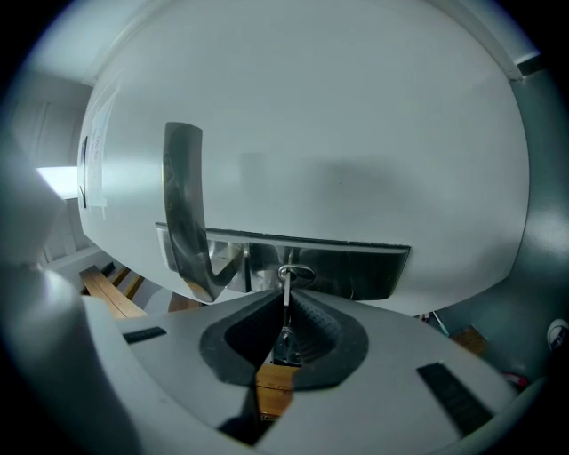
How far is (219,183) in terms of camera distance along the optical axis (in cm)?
13.1

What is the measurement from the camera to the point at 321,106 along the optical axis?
103mm

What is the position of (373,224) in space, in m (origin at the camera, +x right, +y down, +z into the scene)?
(0.092, -0.002, 0.127)

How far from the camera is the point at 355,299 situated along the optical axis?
0.475 ft

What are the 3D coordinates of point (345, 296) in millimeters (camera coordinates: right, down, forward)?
(71, 84, 144)

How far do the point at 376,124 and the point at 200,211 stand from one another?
175 mm

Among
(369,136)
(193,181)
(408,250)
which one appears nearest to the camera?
(193,181)

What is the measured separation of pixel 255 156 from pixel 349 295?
0.613 feet

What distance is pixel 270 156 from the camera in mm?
120

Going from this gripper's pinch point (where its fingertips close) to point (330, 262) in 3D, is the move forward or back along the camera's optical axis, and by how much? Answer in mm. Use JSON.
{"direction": "forward", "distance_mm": 27}

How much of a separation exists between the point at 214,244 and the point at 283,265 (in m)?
0.077

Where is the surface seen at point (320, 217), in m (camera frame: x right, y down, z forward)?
(0.034, -0.009, 0.130)

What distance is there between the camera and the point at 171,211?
63 mm

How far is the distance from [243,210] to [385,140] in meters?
0.164

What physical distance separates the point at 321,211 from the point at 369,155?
7.4 centimetres

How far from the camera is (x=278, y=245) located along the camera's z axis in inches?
5.16

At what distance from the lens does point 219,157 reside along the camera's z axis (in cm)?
12.4

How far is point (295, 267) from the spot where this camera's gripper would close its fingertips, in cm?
3.7

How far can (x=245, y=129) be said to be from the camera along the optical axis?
0.115 meters

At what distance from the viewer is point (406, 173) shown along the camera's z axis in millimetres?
109

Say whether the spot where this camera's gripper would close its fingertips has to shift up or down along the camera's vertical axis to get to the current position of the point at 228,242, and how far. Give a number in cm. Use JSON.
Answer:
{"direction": "up", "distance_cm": 3.7}

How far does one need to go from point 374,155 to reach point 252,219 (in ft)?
0.462

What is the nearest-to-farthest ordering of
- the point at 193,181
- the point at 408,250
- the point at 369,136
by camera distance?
the point at 193,181 → the point at 369,136 → the point at 408,250

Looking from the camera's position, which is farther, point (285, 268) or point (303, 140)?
point (285, 268)

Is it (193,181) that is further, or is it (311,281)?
(311,281)

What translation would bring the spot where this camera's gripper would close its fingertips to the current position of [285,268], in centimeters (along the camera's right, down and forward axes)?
(0.6, -0.7, 3.6)

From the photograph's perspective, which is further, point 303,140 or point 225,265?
point 225,265
